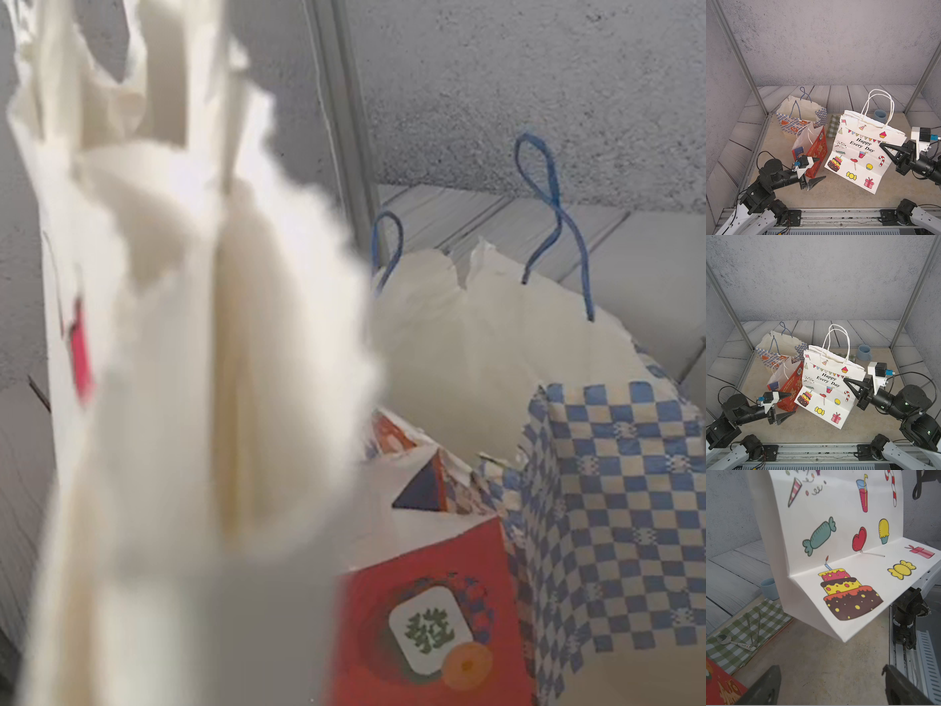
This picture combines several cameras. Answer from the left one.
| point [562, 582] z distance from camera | 0.57 m |
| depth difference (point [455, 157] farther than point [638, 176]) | 0.12 m |
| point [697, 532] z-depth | 0.56 m |
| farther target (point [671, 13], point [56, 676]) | point [671, 13] |
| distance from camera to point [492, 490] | 0.50 m |
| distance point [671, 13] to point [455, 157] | 0.25 m |
